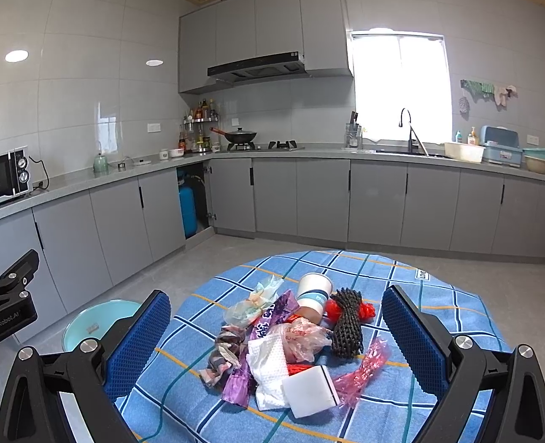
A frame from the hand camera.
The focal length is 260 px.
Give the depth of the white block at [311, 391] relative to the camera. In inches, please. 9.9 inches
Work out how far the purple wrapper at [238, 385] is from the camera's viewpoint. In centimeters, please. 27.4 centimeters
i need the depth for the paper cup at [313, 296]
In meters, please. 0.445 meters
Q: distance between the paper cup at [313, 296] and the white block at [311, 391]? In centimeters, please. 20.6 centimeters
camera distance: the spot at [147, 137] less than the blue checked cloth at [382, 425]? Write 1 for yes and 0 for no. 0
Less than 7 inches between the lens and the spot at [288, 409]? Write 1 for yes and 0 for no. 0
